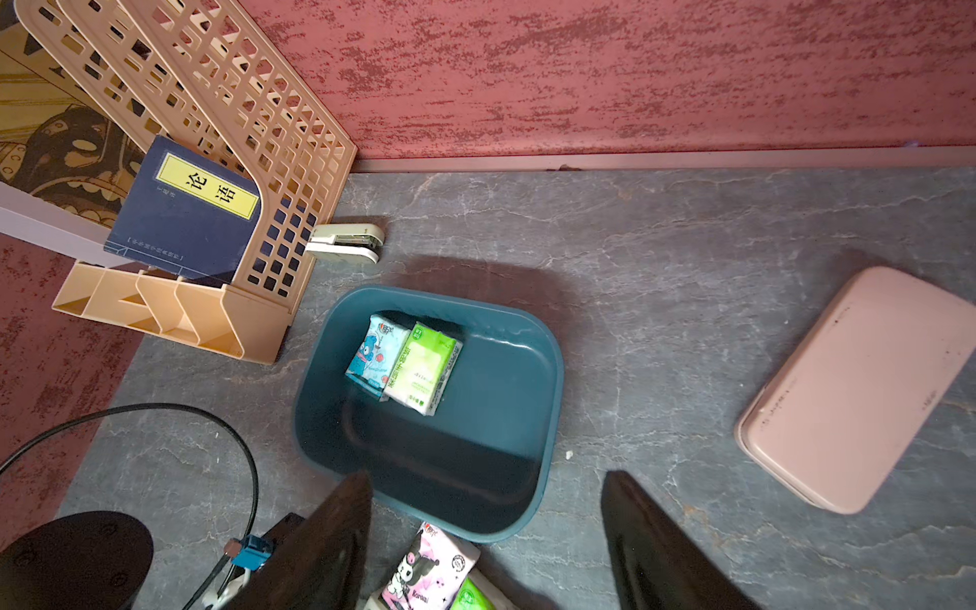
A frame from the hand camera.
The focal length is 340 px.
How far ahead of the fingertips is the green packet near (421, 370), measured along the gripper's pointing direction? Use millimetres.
207mm more.
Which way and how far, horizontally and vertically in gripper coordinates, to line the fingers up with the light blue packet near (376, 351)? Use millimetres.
Move the gripper 110mm left and 115mm down.
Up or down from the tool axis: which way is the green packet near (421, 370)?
Shift down.
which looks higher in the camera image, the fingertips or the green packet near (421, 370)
In the camera image, the green packet near (421, 370) appears higher than the fingertips.
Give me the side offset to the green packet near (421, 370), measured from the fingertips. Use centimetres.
Looks like 6.1cm left.
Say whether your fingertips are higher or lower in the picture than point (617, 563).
In the picture, the fingertips appear higher than point (617, 563).
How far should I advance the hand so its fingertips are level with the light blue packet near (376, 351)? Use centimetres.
The light blue packet near (376, 351): 23.0cm.
